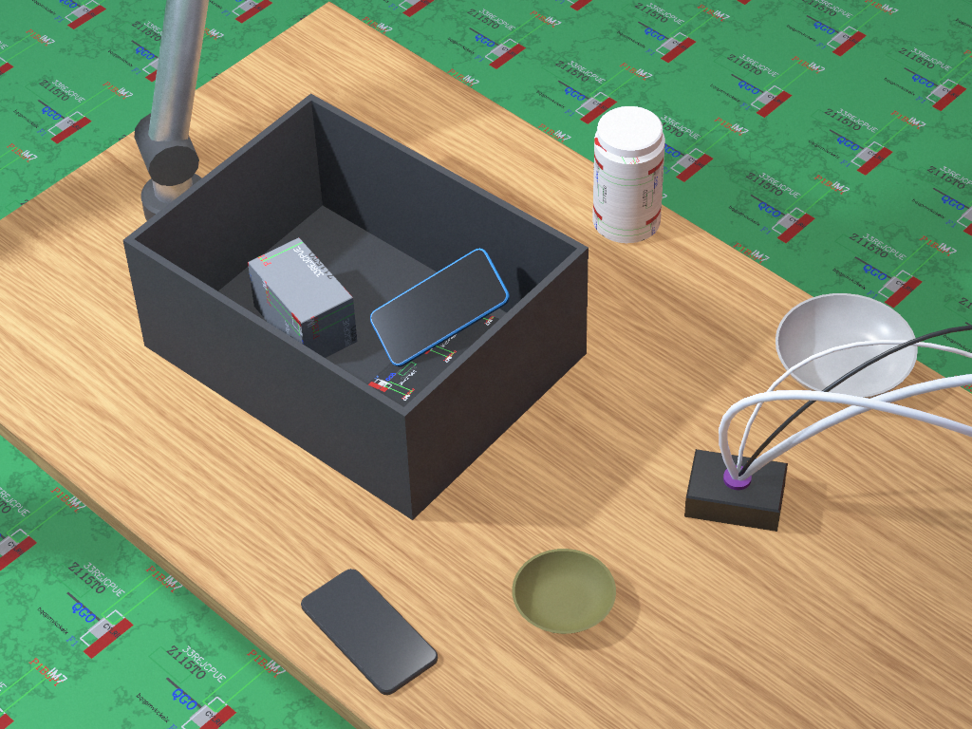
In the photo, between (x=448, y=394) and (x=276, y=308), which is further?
(x=276, y=308)

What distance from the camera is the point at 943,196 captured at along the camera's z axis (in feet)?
11.882

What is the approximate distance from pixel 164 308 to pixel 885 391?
78.7cm

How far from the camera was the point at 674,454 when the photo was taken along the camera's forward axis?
7.756 feet

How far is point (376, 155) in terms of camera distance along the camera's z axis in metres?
2.481

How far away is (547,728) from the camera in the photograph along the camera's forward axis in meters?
2.139

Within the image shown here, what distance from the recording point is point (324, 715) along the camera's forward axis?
9.781 ft

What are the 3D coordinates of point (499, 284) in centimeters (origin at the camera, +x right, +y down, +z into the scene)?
(1.5, -8.7, 237.7)

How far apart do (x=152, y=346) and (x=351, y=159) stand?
31.3cm

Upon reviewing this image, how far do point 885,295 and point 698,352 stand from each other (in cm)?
109.4

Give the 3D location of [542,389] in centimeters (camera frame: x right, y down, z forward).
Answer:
(6.2, 2.8, 241.5)

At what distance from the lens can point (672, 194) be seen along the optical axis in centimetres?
364.0

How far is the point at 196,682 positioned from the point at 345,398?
0.913 metres

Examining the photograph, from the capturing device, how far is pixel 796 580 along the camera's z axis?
7.382 ft

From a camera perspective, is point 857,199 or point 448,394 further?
point 857,199

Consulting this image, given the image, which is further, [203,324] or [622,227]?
[622,227]

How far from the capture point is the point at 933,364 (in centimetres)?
337.8
